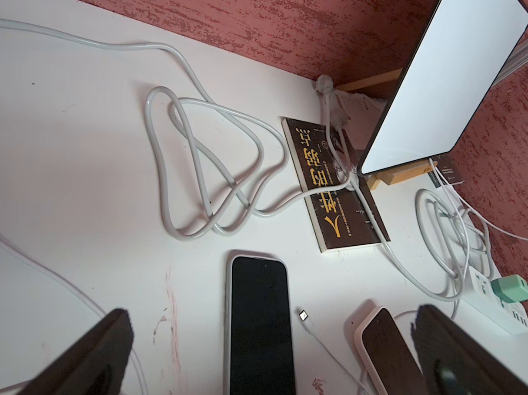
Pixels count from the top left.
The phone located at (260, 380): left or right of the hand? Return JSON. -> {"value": "left"}
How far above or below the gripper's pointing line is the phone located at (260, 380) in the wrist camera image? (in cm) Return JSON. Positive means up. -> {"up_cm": -20.8}
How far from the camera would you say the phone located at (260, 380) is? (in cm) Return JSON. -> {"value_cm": 27.0}
